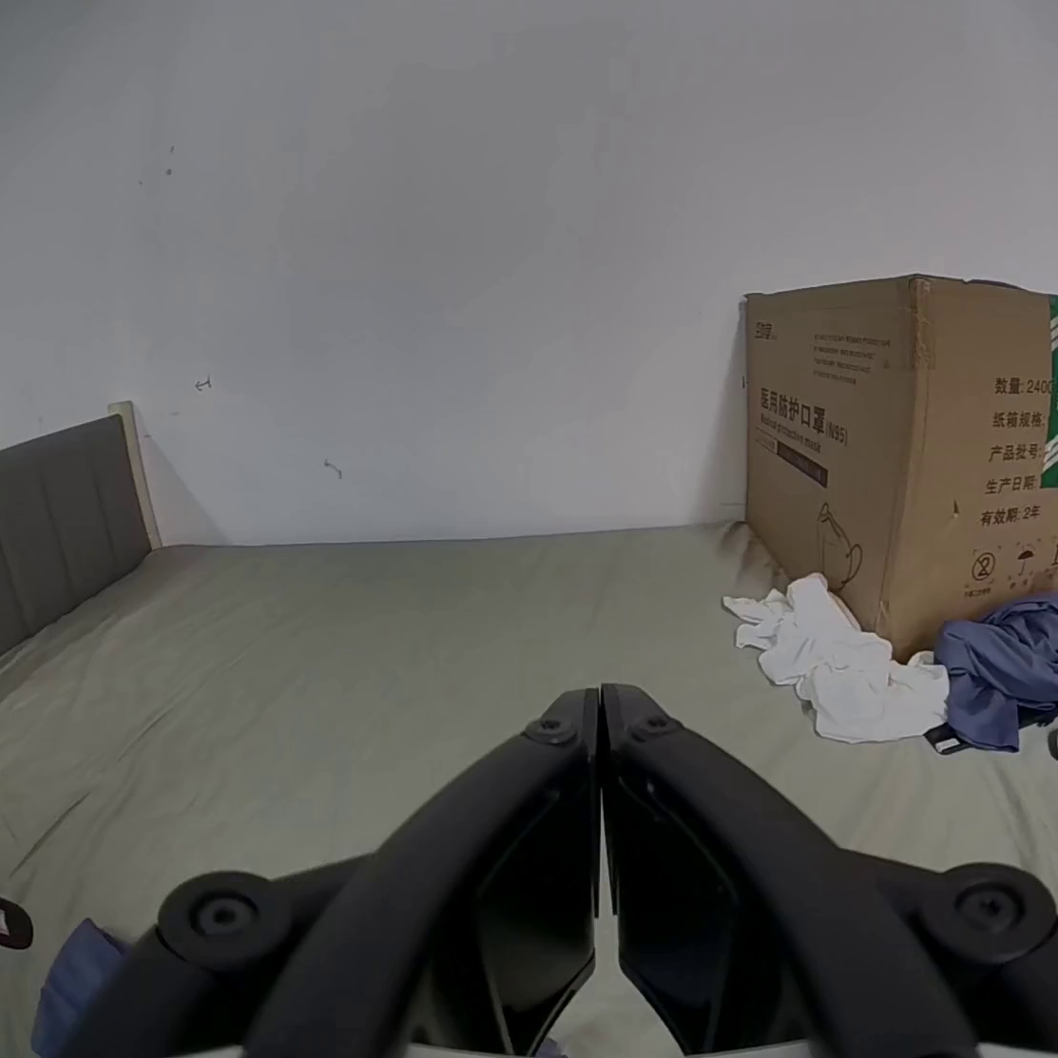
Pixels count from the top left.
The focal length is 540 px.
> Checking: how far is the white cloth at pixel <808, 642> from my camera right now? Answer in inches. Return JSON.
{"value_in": 25.1}
